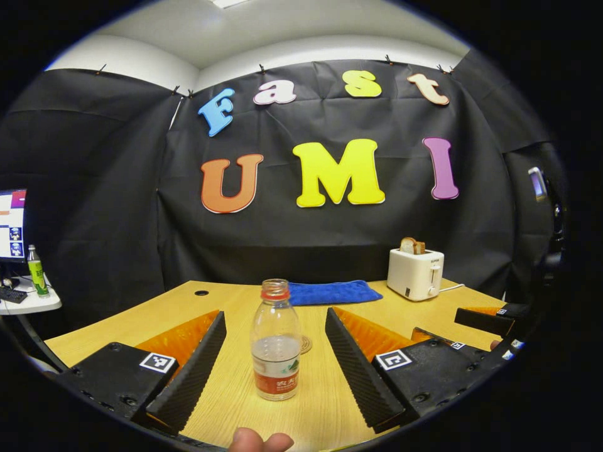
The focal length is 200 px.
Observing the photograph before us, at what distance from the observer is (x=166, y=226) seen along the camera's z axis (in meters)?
0.768

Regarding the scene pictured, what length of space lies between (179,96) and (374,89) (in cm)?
124.3

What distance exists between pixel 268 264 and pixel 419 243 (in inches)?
20.35

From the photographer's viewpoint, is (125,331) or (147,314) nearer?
(125,331)

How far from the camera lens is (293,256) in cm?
68.8

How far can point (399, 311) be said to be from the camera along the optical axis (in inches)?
17.01

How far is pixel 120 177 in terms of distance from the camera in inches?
22.82

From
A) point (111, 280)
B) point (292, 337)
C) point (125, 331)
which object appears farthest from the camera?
point (111, 280)

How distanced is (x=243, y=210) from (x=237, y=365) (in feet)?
1.996

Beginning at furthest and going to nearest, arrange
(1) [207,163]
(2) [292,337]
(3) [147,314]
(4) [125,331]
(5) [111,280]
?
(1) [207,163], (5) [111,280], (3) [147,314], (4) [125,331], (2) [292,337]

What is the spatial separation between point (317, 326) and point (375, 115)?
0.901m

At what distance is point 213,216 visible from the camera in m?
0.750

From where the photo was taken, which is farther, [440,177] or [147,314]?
[440,177]

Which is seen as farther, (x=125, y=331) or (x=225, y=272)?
(x=225, y=272)

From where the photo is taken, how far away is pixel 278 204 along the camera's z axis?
2.364 ft

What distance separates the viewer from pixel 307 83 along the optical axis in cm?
79.5

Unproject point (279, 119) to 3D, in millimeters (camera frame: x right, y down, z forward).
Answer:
(-83, -546, 786)

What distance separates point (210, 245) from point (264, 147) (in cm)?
51.6

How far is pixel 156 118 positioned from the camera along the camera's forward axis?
0.760 meters

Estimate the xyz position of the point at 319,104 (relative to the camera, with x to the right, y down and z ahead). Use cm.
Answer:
(10.0, -63.0, 76.3)

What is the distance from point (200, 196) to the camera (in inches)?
30.63

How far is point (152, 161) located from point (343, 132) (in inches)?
36.07

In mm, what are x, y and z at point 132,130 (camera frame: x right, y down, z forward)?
(-818, -558, 619)
